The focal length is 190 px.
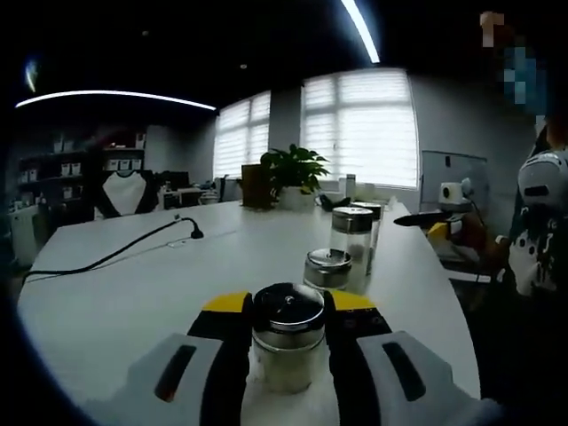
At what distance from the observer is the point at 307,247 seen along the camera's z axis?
450 millimetres

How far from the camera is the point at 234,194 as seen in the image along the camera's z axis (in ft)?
7.169

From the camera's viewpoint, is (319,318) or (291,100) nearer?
(319,318)

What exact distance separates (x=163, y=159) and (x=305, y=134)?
396.9 centimetres

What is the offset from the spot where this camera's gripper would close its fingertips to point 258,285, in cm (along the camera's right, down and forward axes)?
(-4.6, 6.4, 14.6)

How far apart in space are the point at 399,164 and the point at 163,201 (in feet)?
11.445

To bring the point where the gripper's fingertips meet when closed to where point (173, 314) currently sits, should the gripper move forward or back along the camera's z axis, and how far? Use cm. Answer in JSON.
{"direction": "forward", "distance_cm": 4.6}

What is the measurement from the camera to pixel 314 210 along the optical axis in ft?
3.405

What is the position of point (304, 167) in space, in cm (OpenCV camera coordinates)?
(7.9, -23.7, 99.4)

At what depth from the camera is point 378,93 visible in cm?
203.5

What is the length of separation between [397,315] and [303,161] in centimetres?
93.9

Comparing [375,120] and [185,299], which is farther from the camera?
[375,120]

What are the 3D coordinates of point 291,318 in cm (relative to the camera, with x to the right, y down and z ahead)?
(0.1, 6.1, 9.4)

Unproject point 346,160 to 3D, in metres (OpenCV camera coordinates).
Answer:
(0.793, -0.716, 2.487)

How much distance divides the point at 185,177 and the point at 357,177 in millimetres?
2937

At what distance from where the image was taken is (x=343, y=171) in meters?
2.539

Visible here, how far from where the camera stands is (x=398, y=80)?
1.817 meters

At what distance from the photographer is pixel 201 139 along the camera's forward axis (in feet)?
14.370

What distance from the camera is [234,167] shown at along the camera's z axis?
12.482ft

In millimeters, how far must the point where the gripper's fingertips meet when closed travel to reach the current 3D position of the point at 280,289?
8

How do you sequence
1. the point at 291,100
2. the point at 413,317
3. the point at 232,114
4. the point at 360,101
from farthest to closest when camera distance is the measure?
the point at 232,114 → the point at 291,100 → the point at 360,101 → the point at 413,317

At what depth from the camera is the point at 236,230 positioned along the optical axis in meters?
0.575

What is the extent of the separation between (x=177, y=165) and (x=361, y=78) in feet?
16.451

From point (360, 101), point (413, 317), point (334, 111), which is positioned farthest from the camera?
point (334, 111)

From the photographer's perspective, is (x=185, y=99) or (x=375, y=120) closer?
(x=375, y=120)

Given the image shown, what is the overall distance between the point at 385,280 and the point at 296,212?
713mm

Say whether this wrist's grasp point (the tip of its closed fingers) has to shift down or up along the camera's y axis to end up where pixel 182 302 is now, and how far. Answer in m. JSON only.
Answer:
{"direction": "down", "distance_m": 0.072}
